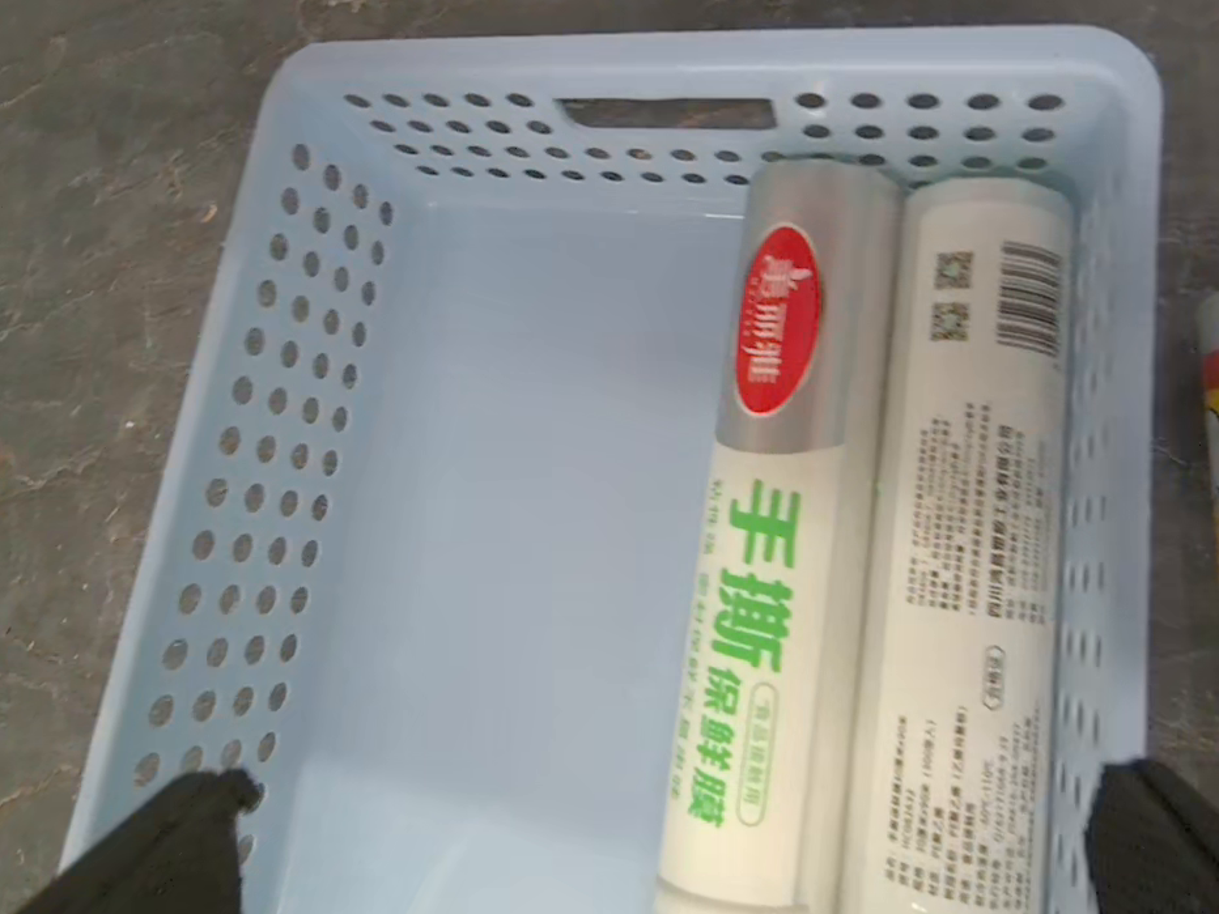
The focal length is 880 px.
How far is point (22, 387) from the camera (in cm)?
39.6
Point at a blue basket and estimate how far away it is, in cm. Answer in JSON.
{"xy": [403, 633], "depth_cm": 31.2}
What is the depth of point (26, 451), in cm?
38.6
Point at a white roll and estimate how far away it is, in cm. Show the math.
Position in the image: (952, 726)
Edge pixels: (863, 660), (1050, 671)
Size in the image = √((1050 - 863)² + (671 - 660)²) = 187 px
Real size ≈ 4.5 cm
Distance from the camera = focal length × real size / size in the image = 880 × 4.5 / 187 = 21.2 cm
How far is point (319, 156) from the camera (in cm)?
30.0
